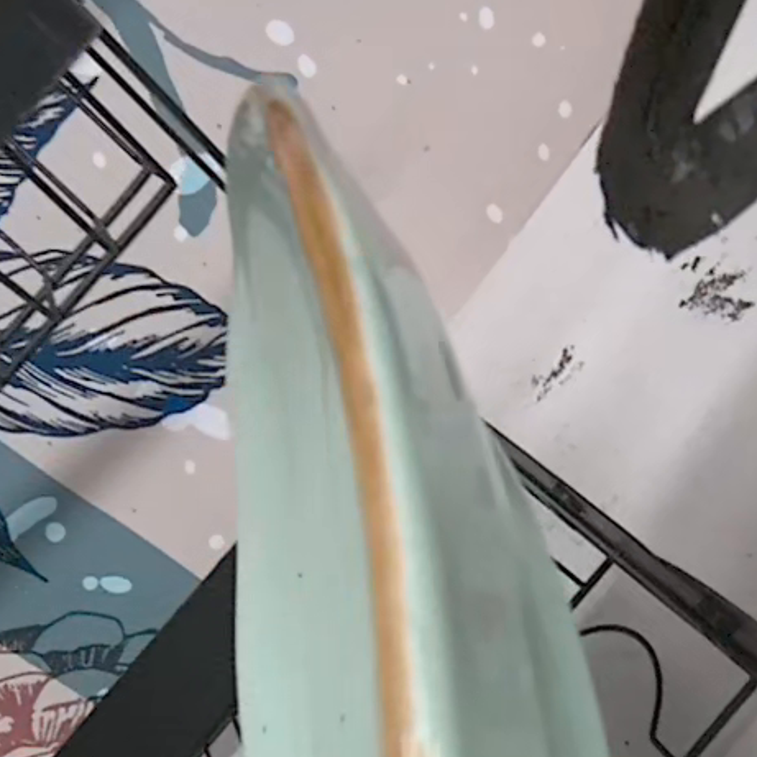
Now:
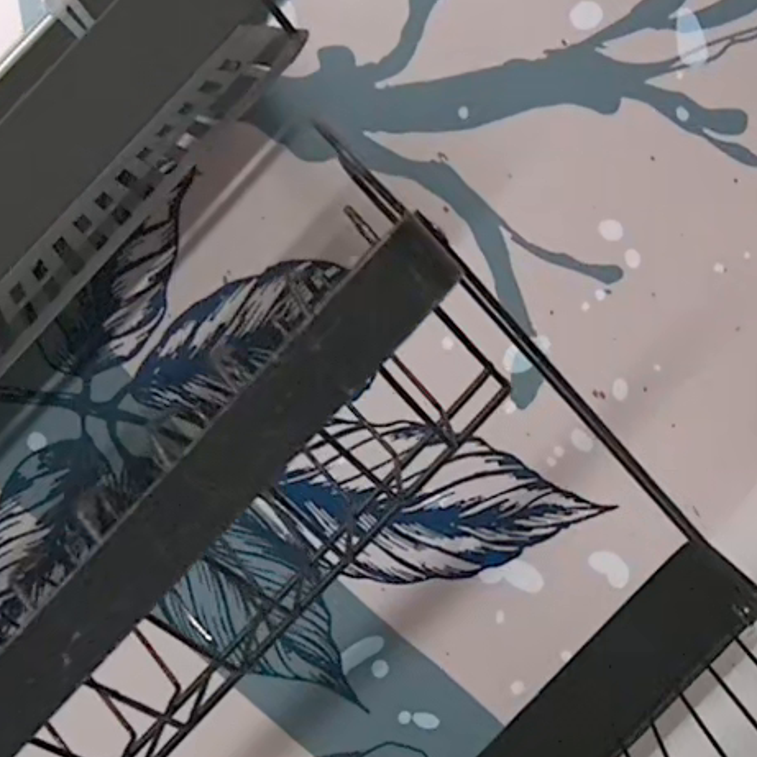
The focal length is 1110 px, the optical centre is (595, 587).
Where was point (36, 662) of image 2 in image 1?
out of view
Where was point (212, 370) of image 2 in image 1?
out of view
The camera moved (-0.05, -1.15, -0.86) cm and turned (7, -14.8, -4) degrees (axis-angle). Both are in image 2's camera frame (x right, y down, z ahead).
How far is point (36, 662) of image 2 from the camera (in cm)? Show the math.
In image 1: out of view, so can't triangulate
Depth by eye ≈ 25.1 cm
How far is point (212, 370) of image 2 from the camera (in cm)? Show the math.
In image 1: out of view, so can't triangulate
Depth by eye ≈ 62.3 cm
